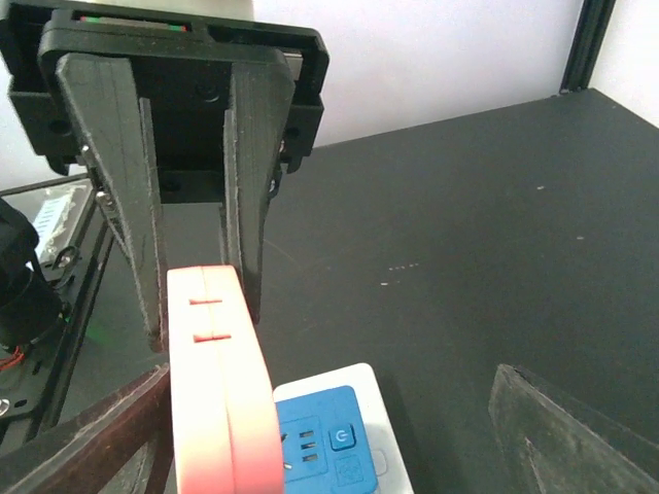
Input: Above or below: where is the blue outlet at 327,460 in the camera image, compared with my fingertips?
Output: below
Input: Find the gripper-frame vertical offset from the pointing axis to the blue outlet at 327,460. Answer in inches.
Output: down by 4.8
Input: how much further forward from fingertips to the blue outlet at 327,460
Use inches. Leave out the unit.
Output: 2.7
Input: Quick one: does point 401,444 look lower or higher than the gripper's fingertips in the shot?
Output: lower
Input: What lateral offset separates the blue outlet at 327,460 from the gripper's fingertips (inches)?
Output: left by 0.1
